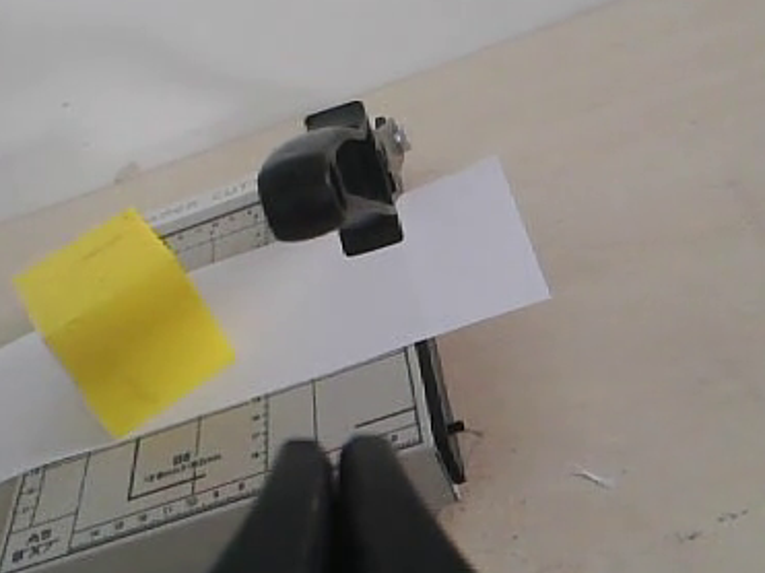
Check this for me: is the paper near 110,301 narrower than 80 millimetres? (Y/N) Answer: Y
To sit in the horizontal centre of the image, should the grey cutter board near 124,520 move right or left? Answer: right
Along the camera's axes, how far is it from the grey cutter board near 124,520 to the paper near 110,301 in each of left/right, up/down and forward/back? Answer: left: 9 millimetres, up: 82 millimetres, forward: 13 millimetres
